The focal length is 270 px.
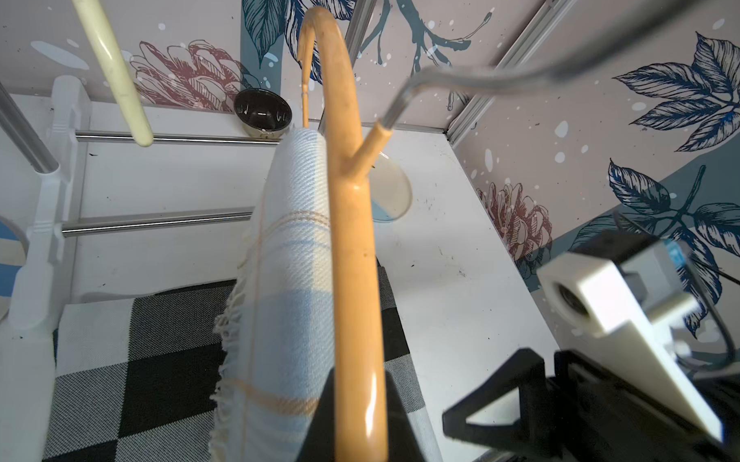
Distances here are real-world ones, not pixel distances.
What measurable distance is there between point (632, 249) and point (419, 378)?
0.419m

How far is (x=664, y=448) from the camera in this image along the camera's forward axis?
127 mm

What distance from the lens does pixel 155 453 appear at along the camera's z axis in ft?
0.993

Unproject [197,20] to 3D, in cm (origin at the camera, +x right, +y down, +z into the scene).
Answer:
(-31.0, -35.5, 47.5)

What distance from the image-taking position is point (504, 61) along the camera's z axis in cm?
74.3

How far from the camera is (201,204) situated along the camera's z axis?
464mm

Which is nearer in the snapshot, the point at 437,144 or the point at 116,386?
the point at 116,386

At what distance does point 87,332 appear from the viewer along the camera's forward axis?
1.043ft

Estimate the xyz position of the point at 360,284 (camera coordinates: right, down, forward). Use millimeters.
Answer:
(-2, 12, 64)

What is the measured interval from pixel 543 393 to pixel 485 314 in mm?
445

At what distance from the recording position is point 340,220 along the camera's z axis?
0.068m

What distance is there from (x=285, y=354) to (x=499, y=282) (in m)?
0.634

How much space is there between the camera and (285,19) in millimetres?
527

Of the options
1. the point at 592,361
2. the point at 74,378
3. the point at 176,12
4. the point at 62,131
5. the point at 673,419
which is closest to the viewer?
the point at 673,419

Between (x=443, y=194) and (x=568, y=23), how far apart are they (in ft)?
1.476

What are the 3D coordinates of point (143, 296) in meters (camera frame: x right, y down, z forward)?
(-0.313, 0.084, 0.370)

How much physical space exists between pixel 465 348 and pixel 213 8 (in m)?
0.749

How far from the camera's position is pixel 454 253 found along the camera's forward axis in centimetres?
65.2

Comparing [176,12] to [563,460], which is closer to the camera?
[563,460]

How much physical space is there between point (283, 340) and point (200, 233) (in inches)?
14.79

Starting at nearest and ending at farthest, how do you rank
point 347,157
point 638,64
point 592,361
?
point 347,157
point 592,361
point 638,64

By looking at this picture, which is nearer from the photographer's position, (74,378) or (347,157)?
(347,157)

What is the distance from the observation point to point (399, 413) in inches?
2.88
